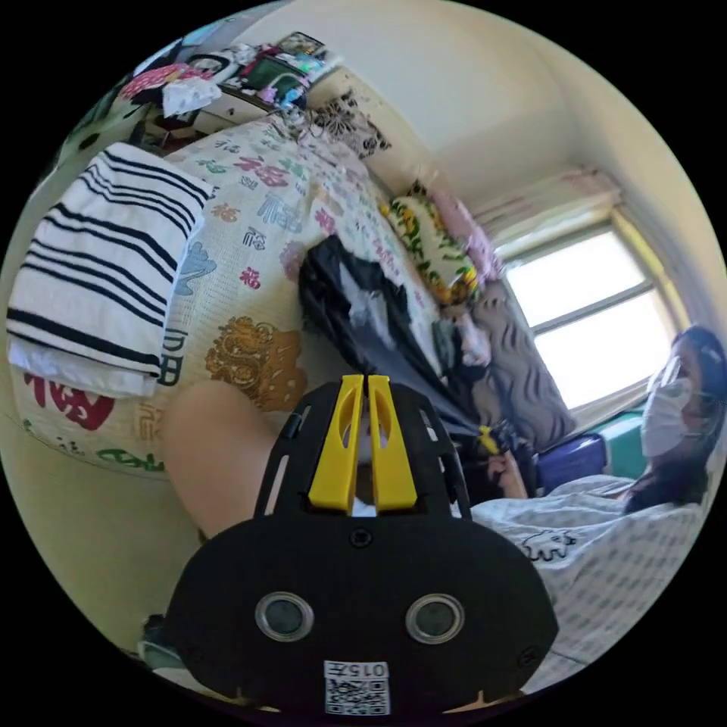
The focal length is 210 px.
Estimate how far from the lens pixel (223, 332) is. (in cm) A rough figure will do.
About 29 cm.

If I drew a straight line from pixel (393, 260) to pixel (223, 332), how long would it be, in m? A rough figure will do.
Approximately 0.88 m.

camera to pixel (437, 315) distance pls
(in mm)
I'd estimate 1267 mm.

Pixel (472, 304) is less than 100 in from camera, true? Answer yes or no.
Yes

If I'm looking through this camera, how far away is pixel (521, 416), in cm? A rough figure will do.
I'd say 91 cm.

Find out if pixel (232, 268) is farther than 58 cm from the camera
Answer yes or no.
No

